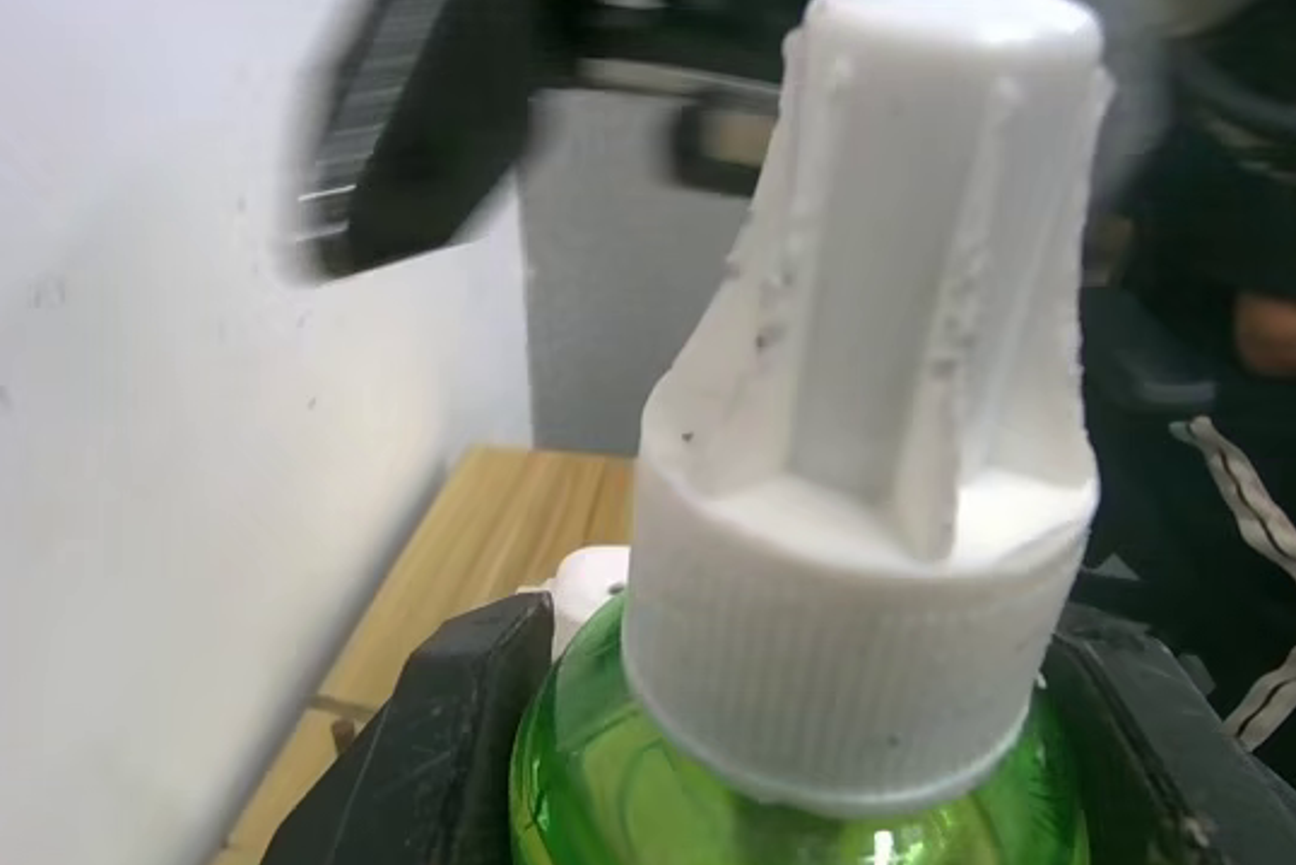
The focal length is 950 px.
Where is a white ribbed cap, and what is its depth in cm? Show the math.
Pixel: (866, 485)
Endpoints: (667, 374), (1080, 408)
Apparent size = sqrt((1080 - 667)^2 + (408 - 374)^2) = 414 px
Actual size: about 2.6 cm
Depth = focal length * actual size / apparent size = 950 * 2.6 / 414 = 6.0 cm
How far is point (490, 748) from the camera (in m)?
0.069
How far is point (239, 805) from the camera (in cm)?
34.8
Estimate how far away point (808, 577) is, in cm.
5.4
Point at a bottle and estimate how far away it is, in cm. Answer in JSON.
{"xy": [796, 822], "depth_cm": 6.2}
